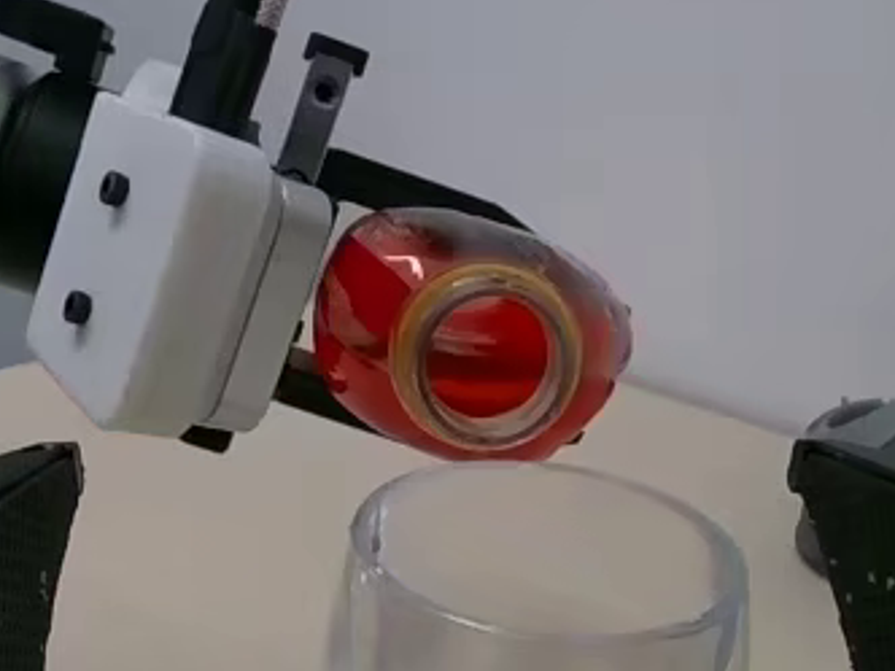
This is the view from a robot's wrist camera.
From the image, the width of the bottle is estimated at 6 cm.
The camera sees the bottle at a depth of 19 cm.
